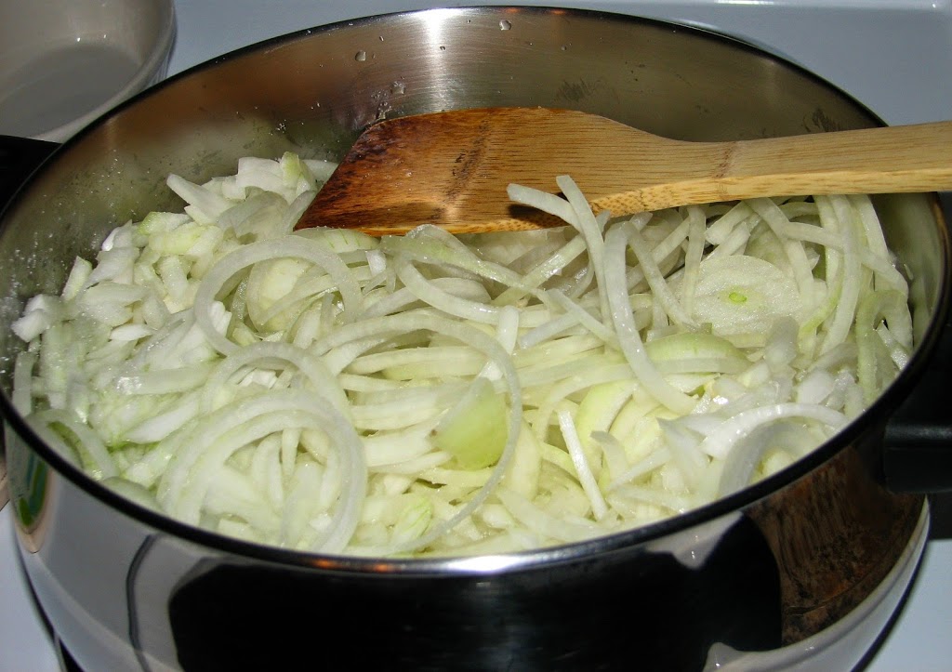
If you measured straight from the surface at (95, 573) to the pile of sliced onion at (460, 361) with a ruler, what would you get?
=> Approx. 4.9 in
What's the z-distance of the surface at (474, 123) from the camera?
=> Approx. 18.7 in
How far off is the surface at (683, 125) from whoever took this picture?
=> Approx. 19.7 in
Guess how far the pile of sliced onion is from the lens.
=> Approx. 16.4 in
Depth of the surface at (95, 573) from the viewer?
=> Approx. 13.9 in
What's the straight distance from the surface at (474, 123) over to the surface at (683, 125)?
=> Approx. 3.1 in
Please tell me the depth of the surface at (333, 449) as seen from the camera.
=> Approx. 15.7 in
